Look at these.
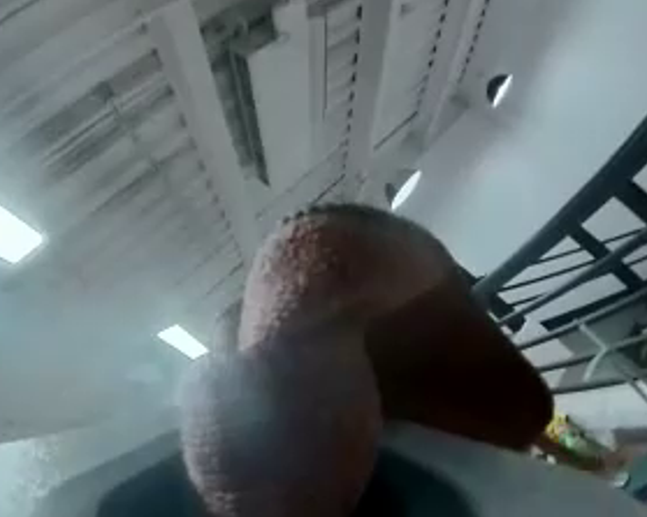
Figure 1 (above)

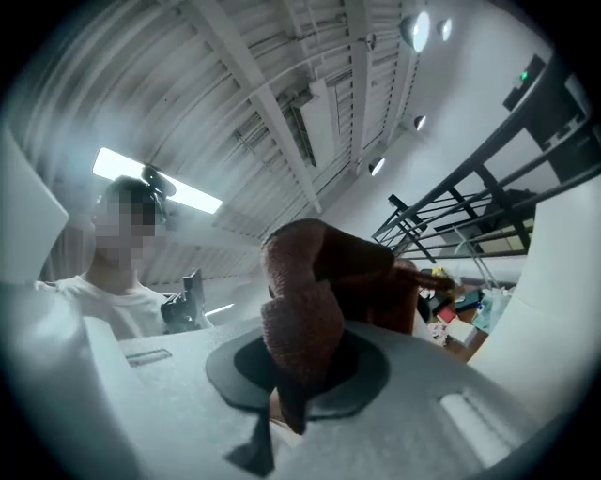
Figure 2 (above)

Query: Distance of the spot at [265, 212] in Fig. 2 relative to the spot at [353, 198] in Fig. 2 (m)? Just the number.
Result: 3.03
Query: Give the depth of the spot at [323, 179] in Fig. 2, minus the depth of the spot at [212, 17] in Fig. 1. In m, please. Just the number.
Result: 2.15
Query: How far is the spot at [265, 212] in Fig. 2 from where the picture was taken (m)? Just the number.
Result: 3.14
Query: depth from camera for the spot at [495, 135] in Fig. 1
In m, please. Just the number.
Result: 6.20
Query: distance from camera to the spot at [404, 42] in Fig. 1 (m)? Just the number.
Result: 3.67
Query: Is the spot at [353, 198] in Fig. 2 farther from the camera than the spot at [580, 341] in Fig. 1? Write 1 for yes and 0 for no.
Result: 1
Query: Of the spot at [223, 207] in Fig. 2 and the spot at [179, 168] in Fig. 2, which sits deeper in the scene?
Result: spot at [223, 207] in Fig. 2
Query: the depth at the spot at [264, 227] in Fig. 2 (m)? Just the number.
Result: 3.59
